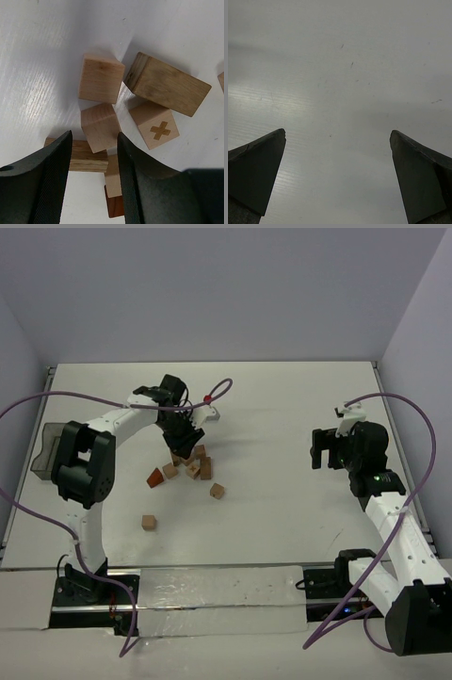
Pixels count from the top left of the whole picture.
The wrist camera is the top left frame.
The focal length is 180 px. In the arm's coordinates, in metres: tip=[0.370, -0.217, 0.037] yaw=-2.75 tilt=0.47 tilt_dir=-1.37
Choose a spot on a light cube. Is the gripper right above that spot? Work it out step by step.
Light cube: at (100, 126)
Where the gripper would land: (93, 134)
Offset right in the picture ≈ 0.006 m
Offset up in the picture ≈ 0.008 m
Picture right, in the arm's axes = (cos(yaw), sin(yaw)) = (cos(-2.75), sin(-2.75)) = (-0.924, -0.382)
Picture up, in the arm's axes = (-sin(yaw), cos(yaw)) = (0.382, -0.924)
Move = offset right × picture right + offset up × picture up = 0.006 × (-0.924, -0.382) + 0.008 × (0.382, -0.924) = (-0.002, -0.010) m
New position = tip + move = (0.370, -0.217) + (-0.002, -0.010) = (0.368, -0.227) m
Distance to move = √((-0.002)² + (-0.010)²) = 0.010 m
Lined up (within 0.02 m)? 0.010 < 0.02, so yes
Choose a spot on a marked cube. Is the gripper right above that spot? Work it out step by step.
Marked cube: at (155, 125)
Where the gripper would land: (93, 134)
Offset right in the picture ≈ 0.051 m
Offset up in the picture ≈ 0.006 m
Picture right, in the arm's axes = (cos(yaw), sin(yaw)) = (cos(-2.75), sin(-2.75)) = (-0.924, -0.382)
Picture up, in the arm's axes = (-sin(yaw), cos(yaw)) = (0.382, -0.924)
Move = offset right × picture right + offset up × picture up = 0.051 × (-0.924, -0.382) + 0.006 × (0.382, -0.924) = (-0.045, -0.025) m
New position = tip + move = (0.370, -0.217) + (-0.045, -0.025) = (0.325, -0.242) m
Distance to move = √((-0.045)² + (-0.025)²) = 0.051 m
Lined up (within 0.02 m)? 0.051 ≥ 0.02, so no
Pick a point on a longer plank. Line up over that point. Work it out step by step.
Longer plank: at (167, 84)
Where the gripper would land: (93, 134)
Offset right in the picture ≈ 0.057 m
Offset up in the picture ≈ 0.041 m
Picture right, in the arm's axes = (cos(yaw), sin(yaw)) = (cos(-2.75), sin(-2.75)) = (-0.924, -0.382)
Picture up, in the arm's axes = (-sin(yaw), cos(yaw)) = (0.382, -0.924)
Move = offset right × picture right + offset up × picture up = 0.057 × (-0.924, -0.382) + 0.041 × (0.382, -0.924) = (-0.037, -0.060) m
New position = tip + move = (0.370, -0.217) + (-0.037, -0.060) = (0.333, -0.277) m
Distance to move = √((-0.037)² + (-0.060)²) = 0.070 m
Lined up before the move (within 0.02 m)? 0.070 ≥ 0.02, so no
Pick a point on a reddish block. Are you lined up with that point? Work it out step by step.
Reddish block: at (114, 208)
Where the gripper would land: (93, 134)
Offset right in the picture ≈ 0.021 m
Offset up in the picture ≈ -0.089 m
Picture right, in the arm's axes = (cos(yaw), sin(yaw)) = (cos(-2.75), sin(-2.75)) = (-0.924, -0.382)
Picture up, in the arm's axes = (-sin(yaw), cos(yaw)) = (0.382, -0.924)
Move = offset right × picture right + offset up × picture up = 0.021 × (-0.924, -0.382) + (-0.089) × (0.382, -0.924) = (-0.053, 0.074) m
New position = tip + move = (0.370, -0.217) + (-0.053, 0.074) = (0.317, -0.143) m
Distance to move = √((-0.053)² + 0.074²) = 0.091 m
Lined up (within 0.02 m)? 0.091 ≥ 0.02, so no
